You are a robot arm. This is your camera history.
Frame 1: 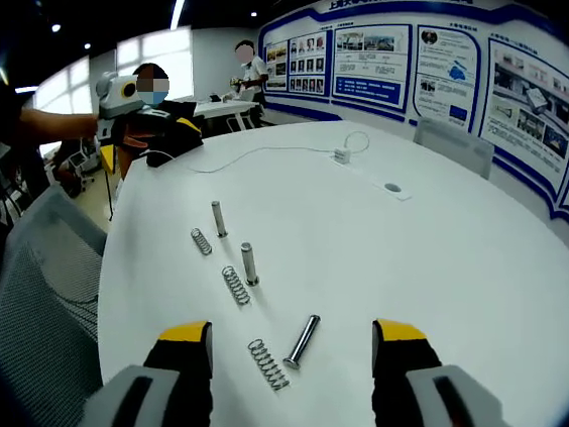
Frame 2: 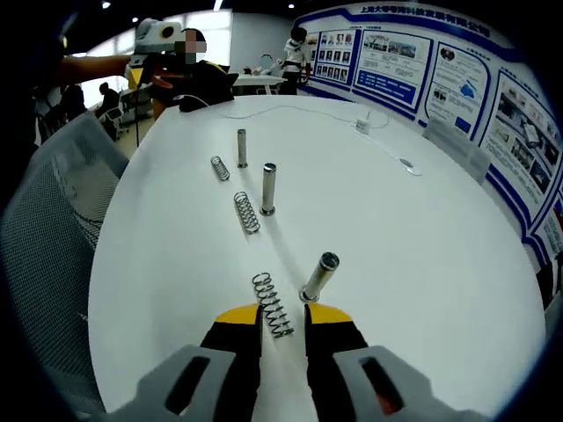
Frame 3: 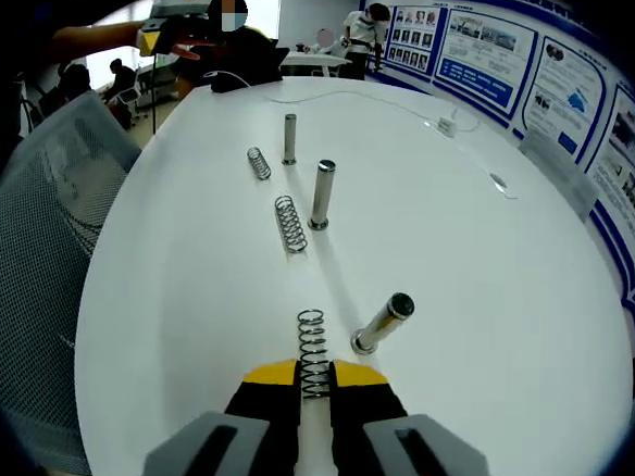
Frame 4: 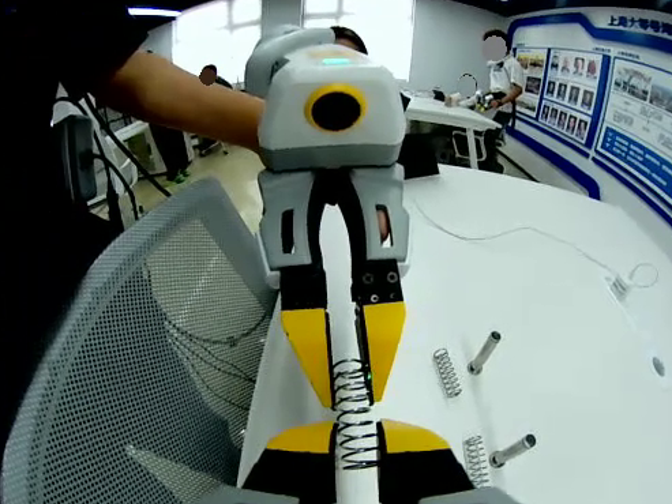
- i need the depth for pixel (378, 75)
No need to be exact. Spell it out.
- one hundred eleven millimetres
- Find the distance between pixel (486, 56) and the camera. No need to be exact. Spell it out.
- three thousand two hundred eighty-three millimetres
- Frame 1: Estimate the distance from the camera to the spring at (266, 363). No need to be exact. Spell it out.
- one hundred fifty-eight millimetres
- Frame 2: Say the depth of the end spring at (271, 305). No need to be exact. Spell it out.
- one hundred thirty-three millimetres
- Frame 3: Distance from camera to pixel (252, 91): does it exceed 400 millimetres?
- yes
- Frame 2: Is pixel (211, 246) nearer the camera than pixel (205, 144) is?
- yes
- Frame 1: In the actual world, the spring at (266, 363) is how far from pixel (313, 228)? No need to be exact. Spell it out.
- two hundred nine millimetres
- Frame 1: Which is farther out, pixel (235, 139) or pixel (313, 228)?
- pixel (235, 139)
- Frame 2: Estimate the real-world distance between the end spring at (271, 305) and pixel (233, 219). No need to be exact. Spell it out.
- ninety-eight millimetres
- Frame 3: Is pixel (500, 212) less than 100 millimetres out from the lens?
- no
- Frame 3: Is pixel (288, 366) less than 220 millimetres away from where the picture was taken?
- yes
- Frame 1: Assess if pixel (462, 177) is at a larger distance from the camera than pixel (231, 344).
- yes
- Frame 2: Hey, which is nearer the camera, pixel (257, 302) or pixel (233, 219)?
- pixel (257, 302)
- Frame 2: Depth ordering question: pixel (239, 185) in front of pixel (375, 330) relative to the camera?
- no
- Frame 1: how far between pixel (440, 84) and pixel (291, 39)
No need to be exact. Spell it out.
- two thousand seven hundred forty-one millimetres
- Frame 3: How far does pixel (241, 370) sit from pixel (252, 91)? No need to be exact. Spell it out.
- six hundred three millimetres
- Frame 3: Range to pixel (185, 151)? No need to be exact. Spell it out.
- two hundred sixty millimetres
